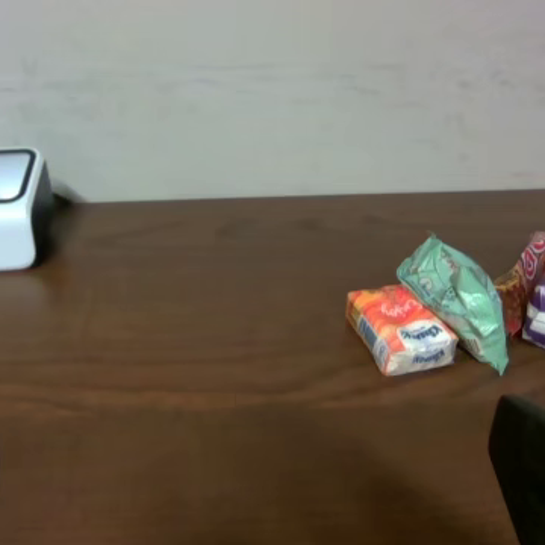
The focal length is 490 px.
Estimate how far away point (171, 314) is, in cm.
41.5
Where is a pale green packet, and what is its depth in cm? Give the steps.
Pixel: (439, 273)
Opposite edges: (416, 249), (506, 341)
Span in the image = sqrt((506 - 416)**2 + (341 - 249)**2) = 129 px
True span ~ 9.9 cm
Depth = focal length * true span / span in the image = 490 * 9.9 / 129 = 37.6 cm
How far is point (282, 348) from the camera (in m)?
0.37
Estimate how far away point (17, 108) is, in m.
0.54
